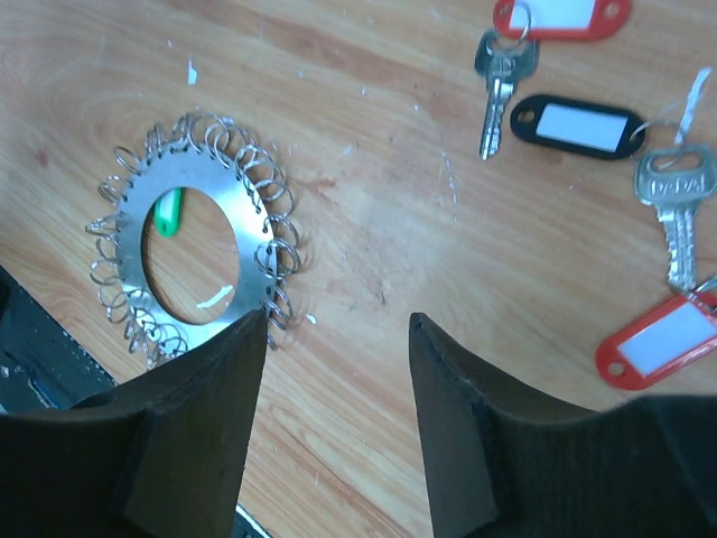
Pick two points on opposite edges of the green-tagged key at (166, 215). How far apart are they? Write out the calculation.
Actual size ~ 2.8 cm
Edges: (164, 236), (169, 192)
Size in pixels = sqrt((169 - 164)**2 + (236 - 192)**2) = 44 px
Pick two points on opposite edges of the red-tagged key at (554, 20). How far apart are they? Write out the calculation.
Actual size ~ 4.8 cm
Edges: (494, 20), (625, 20)
Size in pixels = 625 - 494 = 131 px
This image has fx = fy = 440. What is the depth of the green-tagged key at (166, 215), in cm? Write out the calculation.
Depth = focal length * actual size / size in pixels = 440 * 2.8 / 44 = 28.0 cm
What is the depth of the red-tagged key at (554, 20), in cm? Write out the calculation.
Depth = focal length * actual size / size in pixels = 440 * 4.8 / 131 = 16.1 cm
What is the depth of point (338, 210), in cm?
22.5
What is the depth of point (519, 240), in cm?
18.5
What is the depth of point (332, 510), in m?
0.242
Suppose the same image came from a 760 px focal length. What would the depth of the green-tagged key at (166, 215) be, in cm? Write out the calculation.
Depth = focal length * actual size / size in pixels = 760 * 2.8 / 44 = 48.4 cm
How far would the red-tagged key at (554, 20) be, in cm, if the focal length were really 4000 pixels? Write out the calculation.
Depth = focal length * actual size / size in pixels = 4000 * 4.8 / 131 = 146.6 cm
